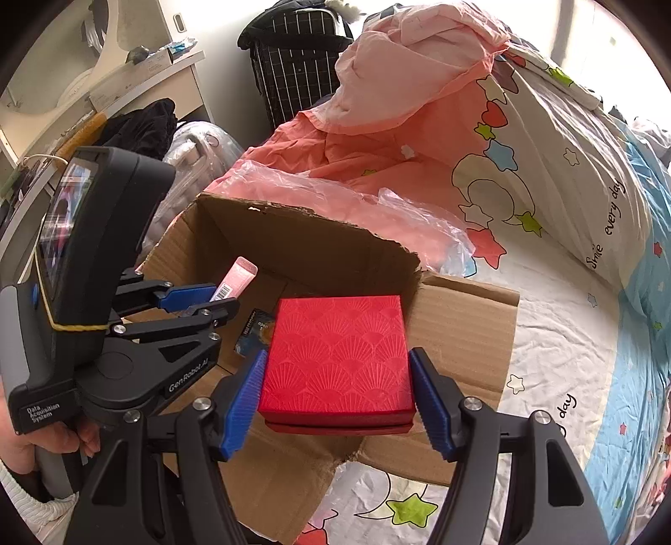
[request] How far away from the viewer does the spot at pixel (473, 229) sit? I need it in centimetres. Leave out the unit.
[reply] 39.6
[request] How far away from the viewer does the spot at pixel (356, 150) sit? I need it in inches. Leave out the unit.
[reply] 18.0
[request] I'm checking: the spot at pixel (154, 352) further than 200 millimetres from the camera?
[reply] No.
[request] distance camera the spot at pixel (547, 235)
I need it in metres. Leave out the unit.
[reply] 0.386
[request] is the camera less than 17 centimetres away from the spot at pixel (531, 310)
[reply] No.
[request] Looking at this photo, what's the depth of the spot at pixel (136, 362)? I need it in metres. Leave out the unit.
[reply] 0.081
